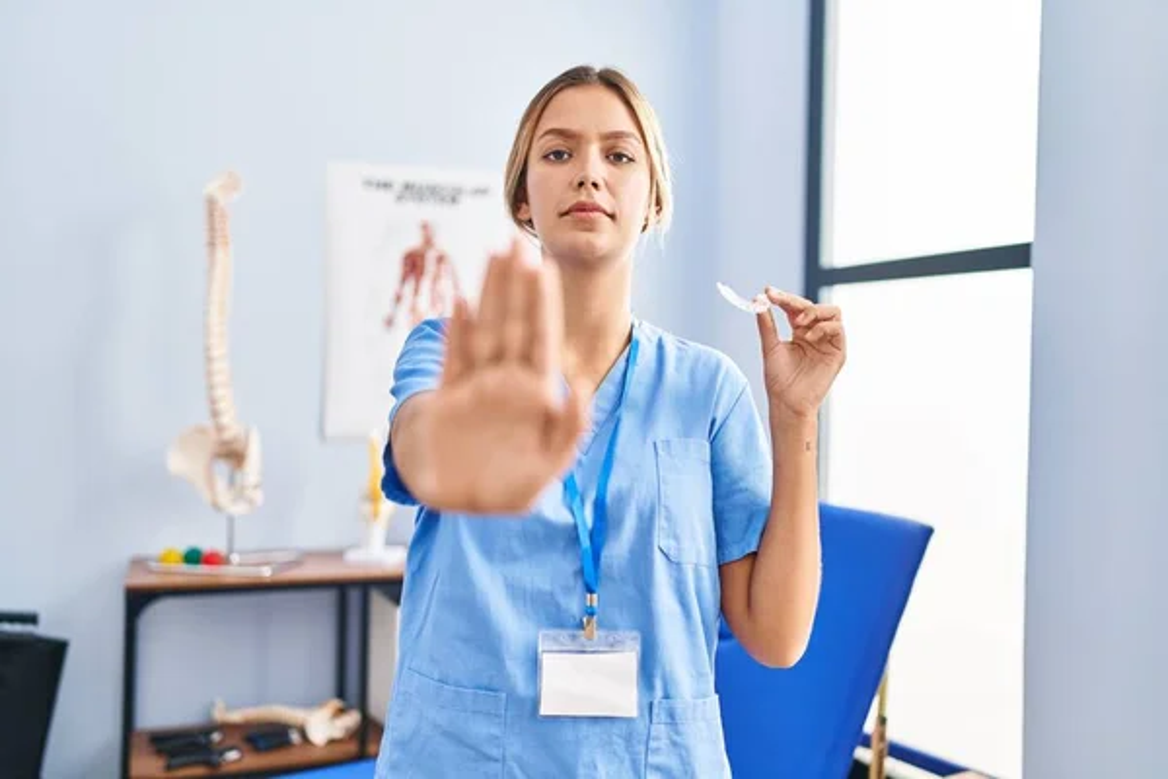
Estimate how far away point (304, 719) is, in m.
2.602
